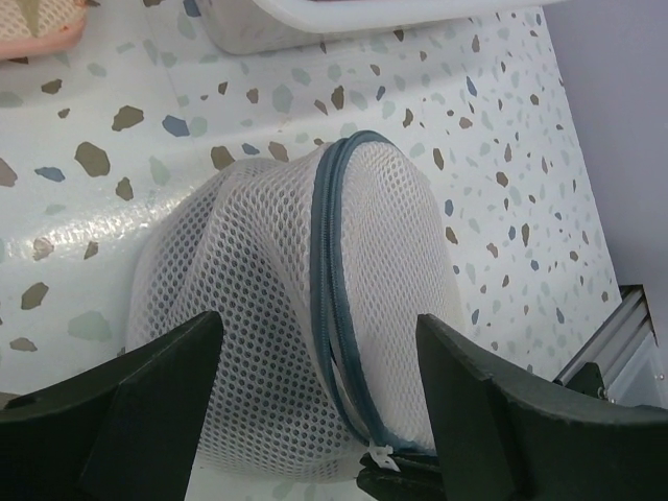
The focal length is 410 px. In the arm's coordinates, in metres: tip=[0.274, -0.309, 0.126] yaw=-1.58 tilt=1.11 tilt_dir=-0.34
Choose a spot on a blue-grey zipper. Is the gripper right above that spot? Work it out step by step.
Blue-grey zipper: pixel (332, 251)
Going straight down, the gripper lands at: (318, 321)
Offset right in the picture ≈ 0.002 m
Offset up in the picture ≈ 0.025 m
Picture right, in the arm's axes = (cos(yaw), sin(yaw)) = (cos(-1.58), sin(-1.58)) = (-0.009, -1.000)
Picture up, in the arm's axes = (-sin(yaw), cos(yaw)) = (1.000, -0.009)
Move = offset right × picture right + offset up × picture up = 0.002 × (-0.009, -1.000) + 0.025 × (1.000, -0.009) = (0.025, -0.002) m
New position = tip + move = (0.274, -0.309) + (0.025, -0.002) = (0.299, -0.311) m
Distance to move = √(0.025² + (-0.002)²) = 0.025 m
Lined up (within 0.02 m)? 0.025 ≥ 0.02, so no
